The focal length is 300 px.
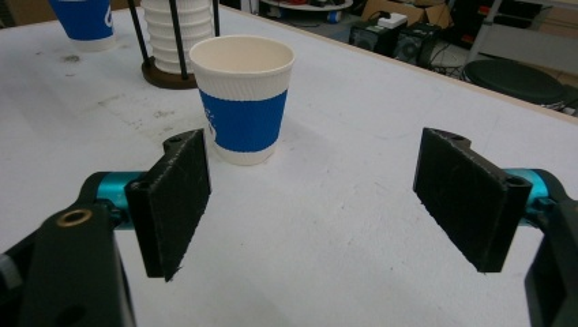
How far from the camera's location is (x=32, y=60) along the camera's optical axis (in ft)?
1.300

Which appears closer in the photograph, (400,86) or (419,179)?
(419,179)

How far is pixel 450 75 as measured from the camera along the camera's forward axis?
1.878 meters

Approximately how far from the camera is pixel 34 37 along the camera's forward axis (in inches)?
17.93

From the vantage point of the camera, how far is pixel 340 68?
434 mm

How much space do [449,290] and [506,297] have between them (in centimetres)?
3.6

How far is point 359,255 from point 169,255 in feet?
0.497

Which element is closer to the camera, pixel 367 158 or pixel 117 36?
pixel 367 158

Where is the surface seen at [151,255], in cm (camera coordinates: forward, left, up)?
(7.4, 3.4, -2.3)

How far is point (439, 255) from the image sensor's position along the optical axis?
0.205 metres

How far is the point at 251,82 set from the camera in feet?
0.679

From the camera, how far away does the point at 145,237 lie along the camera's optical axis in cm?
7.3

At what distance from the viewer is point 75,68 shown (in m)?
0.386

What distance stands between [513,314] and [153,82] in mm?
400

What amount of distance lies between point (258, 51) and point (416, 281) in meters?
0.214

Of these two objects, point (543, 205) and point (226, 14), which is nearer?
point (543, 205)

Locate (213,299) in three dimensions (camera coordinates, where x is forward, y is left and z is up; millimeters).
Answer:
(174, 44, -80)

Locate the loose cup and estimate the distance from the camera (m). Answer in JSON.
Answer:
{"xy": [243, 98], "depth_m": 0.215}
